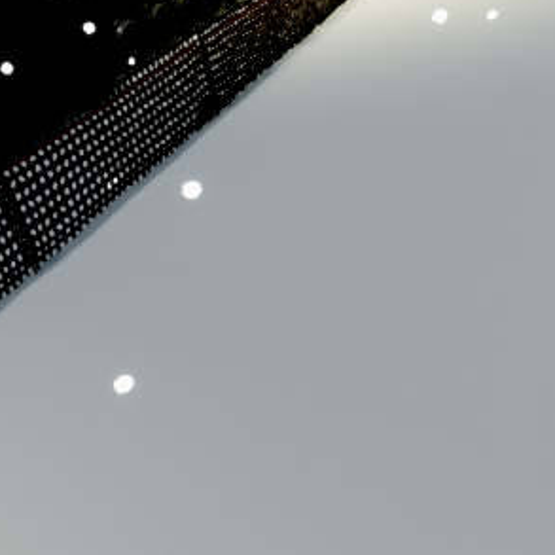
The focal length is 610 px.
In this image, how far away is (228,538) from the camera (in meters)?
2.80

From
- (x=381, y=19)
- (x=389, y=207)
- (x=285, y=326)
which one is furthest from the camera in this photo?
(x=381, y=19)

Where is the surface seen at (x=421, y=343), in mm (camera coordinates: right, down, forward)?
(753, 336, 3579)

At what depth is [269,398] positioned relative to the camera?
3409mm

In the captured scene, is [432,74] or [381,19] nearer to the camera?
[432,74]

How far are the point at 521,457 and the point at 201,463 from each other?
1434mm

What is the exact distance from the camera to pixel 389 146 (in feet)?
18.6

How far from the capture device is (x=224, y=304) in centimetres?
416

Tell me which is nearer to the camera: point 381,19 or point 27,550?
point 27,550

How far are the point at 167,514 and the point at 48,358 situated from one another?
155cm

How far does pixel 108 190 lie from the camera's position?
5.60 m

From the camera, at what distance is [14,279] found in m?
4.75

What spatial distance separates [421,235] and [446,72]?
3.33 meters

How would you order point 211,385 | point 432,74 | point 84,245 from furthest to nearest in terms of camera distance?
point 432,74
point 84,245
point 211,385

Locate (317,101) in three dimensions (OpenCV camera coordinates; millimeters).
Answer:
(436, -2073, 7036)

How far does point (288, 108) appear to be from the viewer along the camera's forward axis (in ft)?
23.0

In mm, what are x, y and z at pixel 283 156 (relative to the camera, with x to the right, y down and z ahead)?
(32, -1210, 5946)

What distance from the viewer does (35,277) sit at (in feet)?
16.0

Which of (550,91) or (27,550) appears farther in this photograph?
(550,91)

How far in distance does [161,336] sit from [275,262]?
1.01 metres

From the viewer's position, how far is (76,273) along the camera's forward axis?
4773 mm

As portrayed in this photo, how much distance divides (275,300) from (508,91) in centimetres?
367

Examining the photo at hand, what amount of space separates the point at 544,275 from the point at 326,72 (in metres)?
4.79
